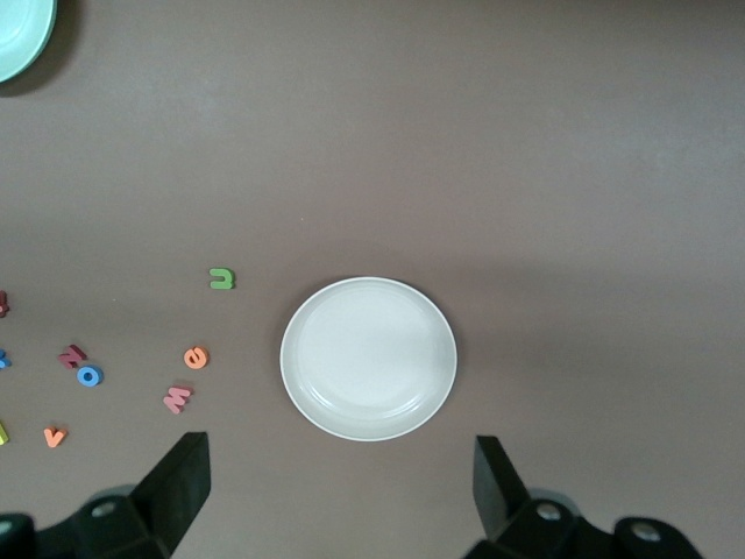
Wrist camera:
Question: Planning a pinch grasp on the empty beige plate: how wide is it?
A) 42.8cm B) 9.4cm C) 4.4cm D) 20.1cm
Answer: D

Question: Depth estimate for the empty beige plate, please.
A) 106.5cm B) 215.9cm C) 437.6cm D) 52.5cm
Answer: D

